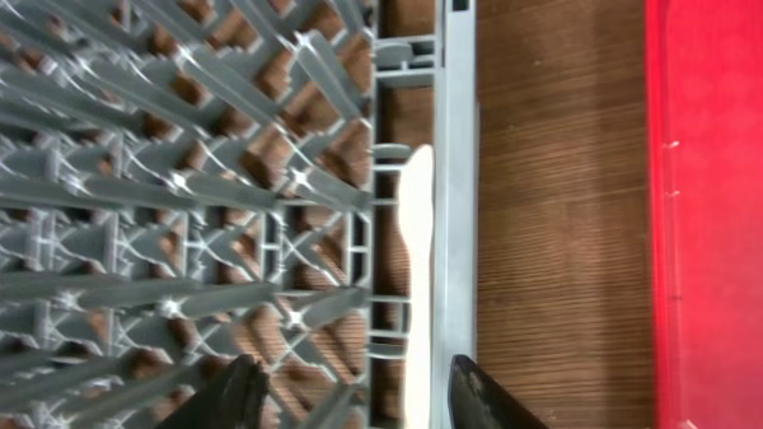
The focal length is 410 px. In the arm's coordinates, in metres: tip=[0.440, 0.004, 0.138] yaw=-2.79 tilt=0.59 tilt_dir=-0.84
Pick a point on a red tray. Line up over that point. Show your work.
Red tray: at (705, 32)
Where the gripper would land: (412, 313)
Error right in the picture: about 0.148 m
Error up in the picture: about 0.144 m
Picture right, in the arm's axes = (cos(yaw), sin(yaw)) = (cos(-2.79), sin(-2.79)) = (-0.939, -0.344)
Picture up, in the arm's axes = (-sin(yaw), cos(yaw)) = (0.344, -0.939)
Move = error right * picture right + error up * picture up = 0.148 * (-0.939, -0.344) + 0.144 * (0.344, -0.939) = (-0.089, -0.186) m
Goal = tip + move = (0.440, 0.004) + (-0.089, -0.186) = (0.351, -0.182) m
Distance to move = sqrt((-0.089)^2 + (-0.186)^2) = 0.206 m
Lined up already (within 0.02 m)? 0.206 >= 0.02, so no
